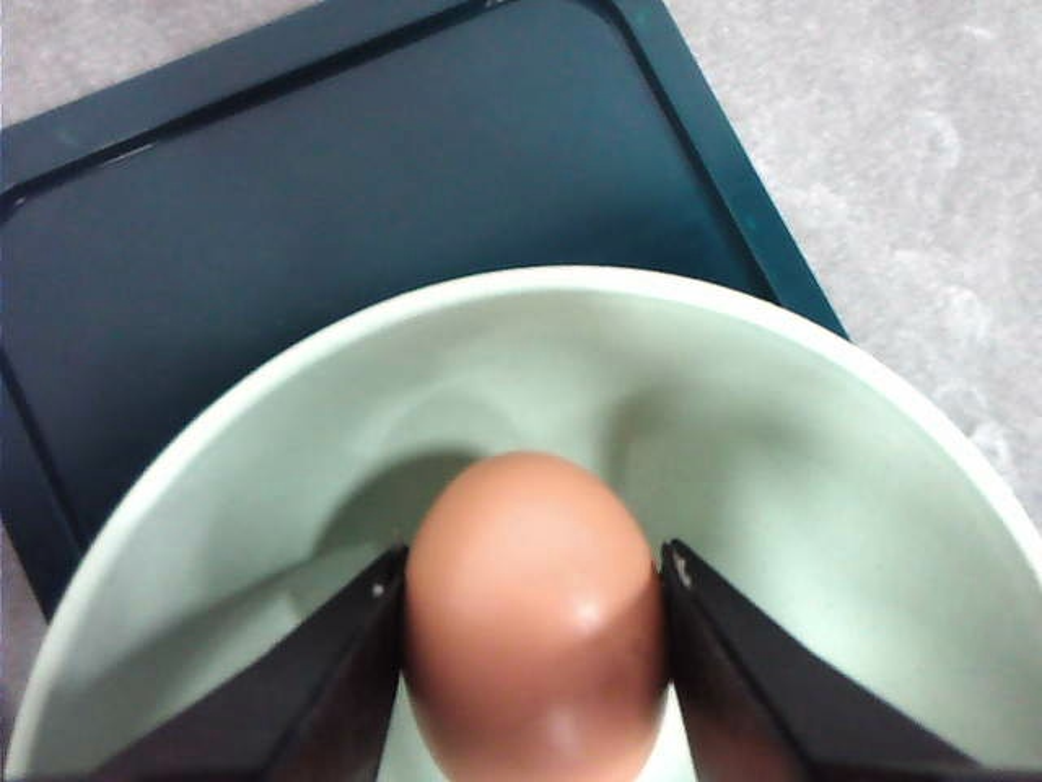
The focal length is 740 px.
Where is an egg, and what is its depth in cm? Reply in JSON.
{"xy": [538, 618], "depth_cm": 9.8}
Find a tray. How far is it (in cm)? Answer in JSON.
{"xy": [349, 155], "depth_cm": 15.5}
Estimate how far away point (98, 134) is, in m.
0.146
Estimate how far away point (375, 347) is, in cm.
10.1
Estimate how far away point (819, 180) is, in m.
0.166
